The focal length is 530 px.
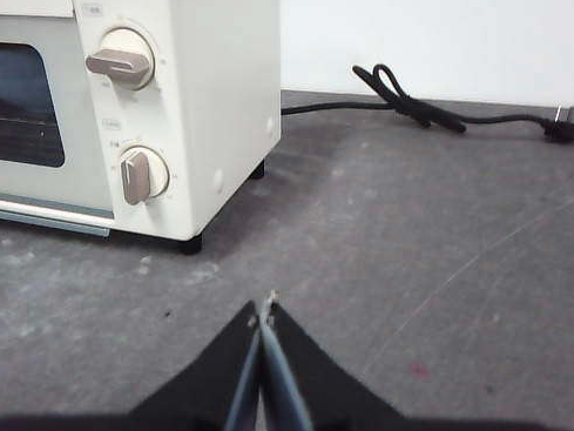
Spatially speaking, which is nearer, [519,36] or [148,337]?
[148,337]

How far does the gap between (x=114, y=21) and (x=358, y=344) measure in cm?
23.9

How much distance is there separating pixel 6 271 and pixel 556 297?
0.39 metres

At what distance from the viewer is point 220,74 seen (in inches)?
14.47

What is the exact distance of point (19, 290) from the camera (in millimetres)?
363

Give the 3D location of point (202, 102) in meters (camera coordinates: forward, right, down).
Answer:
(0.348, -0.056, -0.075)

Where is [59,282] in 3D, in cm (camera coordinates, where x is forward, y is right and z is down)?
(37.2, -16.2, 4.8)

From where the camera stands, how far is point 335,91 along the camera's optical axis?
0.79 metres

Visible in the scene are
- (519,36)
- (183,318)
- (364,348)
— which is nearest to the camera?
(364,348)

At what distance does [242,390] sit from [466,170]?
488 millimetres

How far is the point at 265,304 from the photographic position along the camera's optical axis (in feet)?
1.03

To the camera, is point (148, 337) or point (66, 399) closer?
point (66, 399)

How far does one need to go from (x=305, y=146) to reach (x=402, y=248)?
0.22m

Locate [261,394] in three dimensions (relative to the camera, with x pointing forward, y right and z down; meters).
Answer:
(0.126, -0.006, 0.042)

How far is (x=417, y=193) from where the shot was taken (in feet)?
1.63

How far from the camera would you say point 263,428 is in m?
0.27

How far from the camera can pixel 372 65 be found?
753 mm

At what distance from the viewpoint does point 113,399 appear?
0.28m

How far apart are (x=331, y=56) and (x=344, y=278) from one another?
47.2cm

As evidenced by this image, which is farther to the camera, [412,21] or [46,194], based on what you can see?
[412,21]

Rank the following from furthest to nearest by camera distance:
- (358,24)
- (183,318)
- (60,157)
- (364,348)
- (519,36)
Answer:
(358,24) > (519,36) > (60,157) > (183,318) > (364,348)

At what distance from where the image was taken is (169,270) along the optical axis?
1.263 feet

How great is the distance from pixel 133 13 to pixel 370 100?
49.3 cm
